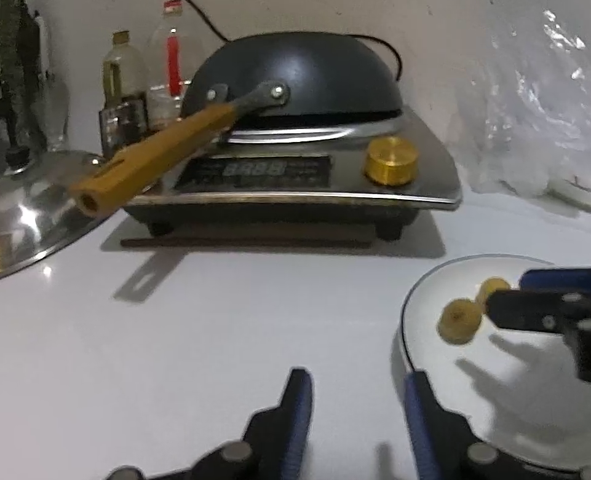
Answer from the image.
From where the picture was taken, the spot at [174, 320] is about 25.6 cm away.
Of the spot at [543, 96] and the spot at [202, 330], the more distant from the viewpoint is the spot at [543, 96].
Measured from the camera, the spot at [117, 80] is 61.6 cm away.
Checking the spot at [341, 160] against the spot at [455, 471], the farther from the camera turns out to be the spot at [341, 160].
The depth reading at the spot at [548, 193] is 44.9 cm.
